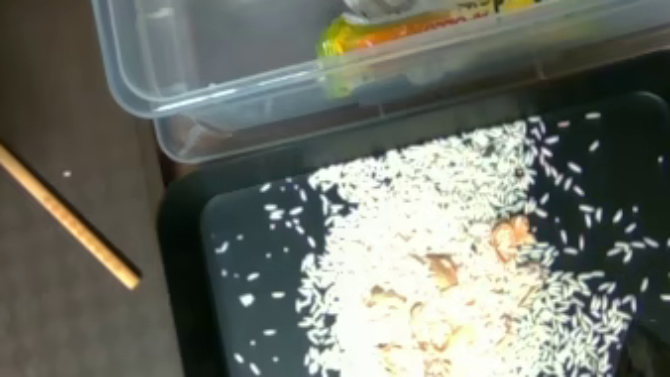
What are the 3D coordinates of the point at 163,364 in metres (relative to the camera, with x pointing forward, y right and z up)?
(0.340, -0.091, -0.092)

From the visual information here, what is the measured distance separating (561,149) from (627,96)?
0.142 feet

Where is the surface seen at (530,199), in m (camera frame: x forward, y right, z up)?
(0.334, 0.098, -0.005)

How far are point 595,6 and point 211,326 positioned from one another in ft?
0.770

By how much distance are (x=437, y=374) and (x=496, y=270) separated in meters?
0.059

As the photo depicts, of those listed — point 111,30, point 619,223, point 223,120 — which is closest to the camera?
point 111,30

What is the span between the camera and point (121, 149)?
0.354 m

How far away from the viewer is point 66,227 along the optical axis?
13.89 inches

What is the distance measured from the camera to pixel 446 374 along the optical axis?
328 mm

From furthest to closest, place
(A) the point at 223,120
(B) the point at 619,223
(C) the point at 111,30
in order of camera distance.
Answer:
(B) the point at 619,223 → (A) the point at 223,120 → (C) the point at 111,30

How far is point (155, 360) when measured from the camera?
1.119 feet

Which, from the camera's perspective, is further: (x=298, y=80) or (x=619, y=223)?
(x=619, y=223)

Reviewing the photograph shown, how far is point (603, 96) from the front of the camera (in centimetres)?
33.3

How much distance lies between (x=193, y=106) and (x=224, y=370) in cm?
15.2

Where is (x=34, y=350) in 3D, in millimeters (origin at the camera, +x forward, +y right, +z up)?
(348, -165, -89)

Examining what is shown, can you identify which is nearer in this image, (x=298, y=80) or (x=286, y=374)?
(x=298, y=80)

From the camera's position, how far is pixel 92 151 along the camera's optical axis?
0.356 m

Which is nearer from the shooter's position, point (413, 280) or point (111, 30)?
point (111, 30)

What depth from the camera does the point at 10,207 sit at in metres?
0.357

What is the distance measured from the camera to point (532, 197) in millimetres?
334

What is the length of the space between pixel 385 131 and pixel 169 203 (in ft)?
0.382

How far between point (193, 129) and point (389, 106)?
106 mm

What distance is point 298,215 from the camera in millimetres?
344
